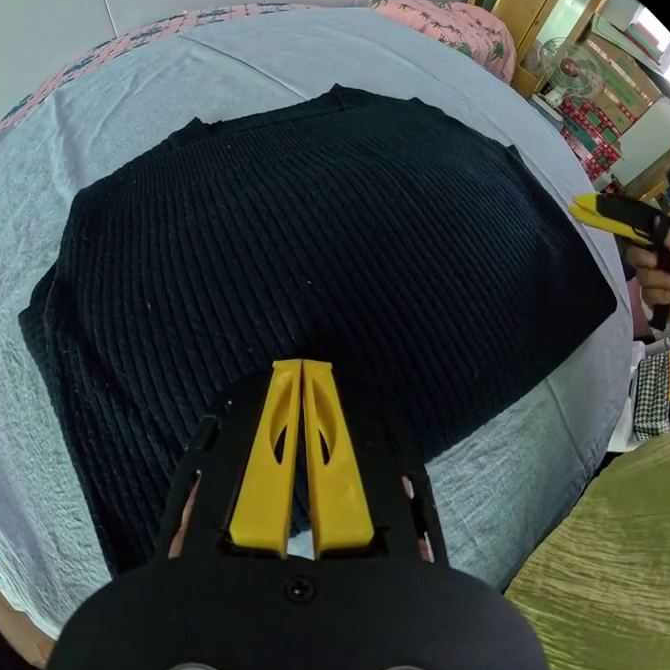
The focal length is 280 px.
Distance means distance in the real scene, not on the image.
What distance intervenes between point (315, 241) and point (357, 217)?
0.040 meters

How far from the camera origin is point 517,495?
0.649ft

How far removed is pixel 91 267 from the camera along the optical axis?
164 millimetres

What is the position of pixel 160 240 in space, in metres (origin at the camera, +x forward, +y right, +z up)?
(0.179, -0.125, 0.074)

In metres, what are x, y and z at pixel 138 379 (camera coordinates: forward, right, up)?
(0.147, -0.122, -0.025)

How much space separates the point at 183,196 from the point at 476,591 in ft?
0.898

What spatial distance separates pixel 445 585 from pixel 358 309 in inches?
6.24

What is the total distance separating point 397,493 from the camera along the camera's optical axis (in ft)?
0.224

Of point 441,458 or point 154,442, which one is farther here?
point 441,458

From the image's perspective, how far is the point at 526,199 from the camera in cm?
26.7

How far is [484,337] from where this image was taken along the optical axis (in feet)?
0.654

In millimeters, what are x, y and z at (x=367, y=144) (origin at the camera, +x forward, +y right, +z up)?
(244, 36, 185)

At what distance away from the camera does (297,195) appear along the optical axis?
0.676 ft

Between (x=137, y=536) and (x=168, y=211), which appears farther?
(x=168, y=211)

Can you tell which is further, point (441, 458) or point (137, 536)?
point (441, 458)

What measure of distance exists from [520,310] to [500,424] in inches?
3.80

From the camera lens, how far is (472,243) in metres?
0.223

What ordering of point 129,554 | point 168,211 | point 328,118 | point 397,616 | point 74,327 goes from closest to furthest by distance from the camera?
point 397,616 → point 129,554 → point 74,327 → point 168,211 → point 328,118

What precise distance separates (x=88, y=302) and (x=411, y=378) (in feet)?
0.764

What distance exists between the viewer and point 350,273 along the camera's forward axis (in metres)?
0.192

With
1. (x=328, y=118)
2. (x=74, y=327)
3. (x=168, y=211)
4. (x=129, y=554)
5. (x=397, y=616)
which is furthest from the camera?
(x=328, y=118)

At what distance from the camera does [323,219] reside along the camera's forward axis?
0.660 ft

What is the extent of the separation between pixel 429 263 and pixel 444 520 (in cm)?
19.6
